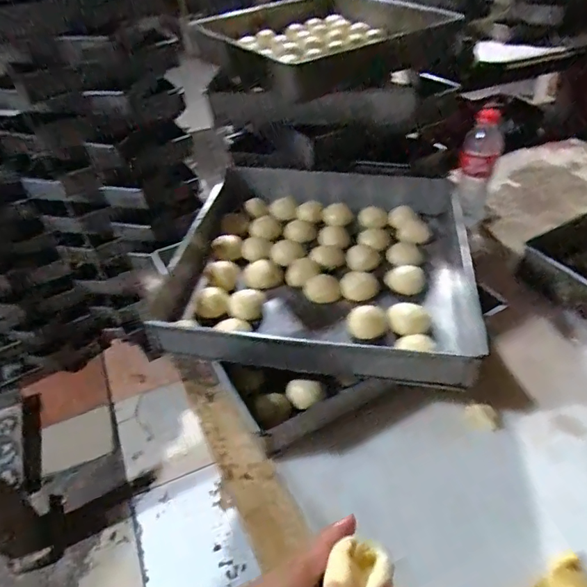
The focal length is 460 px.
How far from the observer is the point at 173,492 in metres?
1.520

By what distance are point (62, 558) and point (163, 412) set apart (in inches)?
21.59

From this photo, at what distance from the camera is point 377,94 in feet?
2.948

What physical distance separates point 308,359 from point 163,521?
1.161 meters

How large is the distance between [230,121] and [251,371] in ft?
1.857

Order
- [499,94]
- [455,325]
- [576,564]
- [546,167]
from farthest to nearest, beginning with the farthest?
1. [499,94]
2. [546,167]
3. [455,325]
4. [576,564]

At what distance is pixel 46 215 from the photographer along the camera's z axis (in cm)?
149.0

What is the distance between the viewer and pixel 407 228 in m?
0.802

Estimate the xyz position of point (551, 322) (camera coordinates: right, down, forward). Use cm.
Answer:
(41.0, 4.6, 72.8)

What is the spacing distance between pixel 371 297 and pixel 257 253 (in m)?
0.199

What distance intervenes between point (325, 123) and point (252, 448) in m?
0.657

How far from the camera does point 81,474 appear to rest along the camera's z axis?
1.575 m

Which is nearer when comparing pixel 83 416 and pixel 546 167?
pixel 546 167

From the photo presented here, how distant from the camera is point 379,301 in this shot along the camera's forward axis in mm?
698

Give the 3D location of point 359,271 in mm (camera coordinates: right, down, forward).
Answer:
(104, -34, 717)

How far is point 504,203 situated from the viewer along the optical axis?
105.2 cm

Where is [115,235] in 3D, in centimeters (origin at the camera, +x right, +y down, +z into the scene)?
(-60.4, -19.7, 155.4)

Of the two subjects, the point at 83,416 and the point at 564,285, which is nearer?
the point at 564,285

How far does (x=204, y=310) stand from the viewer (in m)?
0.670

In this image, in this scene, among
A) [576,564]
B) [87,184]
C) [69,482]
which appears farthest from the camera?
[69,482]

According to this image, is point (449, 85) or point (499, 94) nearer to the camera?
point (449, 85)

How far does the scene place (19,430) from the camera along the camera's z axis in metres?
1.740

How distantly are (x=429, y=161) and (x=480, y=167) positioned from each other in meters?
0.276
